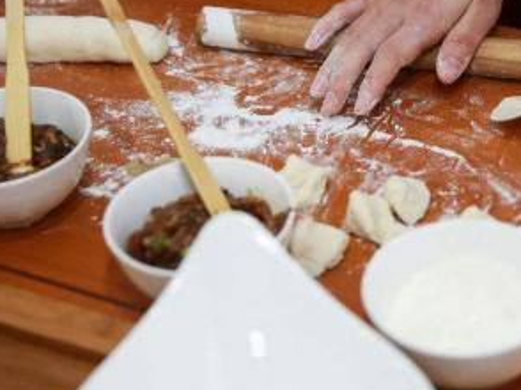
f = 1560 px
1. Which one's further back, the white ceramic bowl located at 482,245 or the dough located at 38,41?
The dough
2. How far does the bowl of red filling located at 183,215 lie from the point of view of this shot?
0.916 m
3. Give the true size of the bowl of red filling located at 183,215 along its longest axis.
0.111 m
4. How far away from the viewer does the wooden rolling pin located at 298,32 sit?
1.121 m
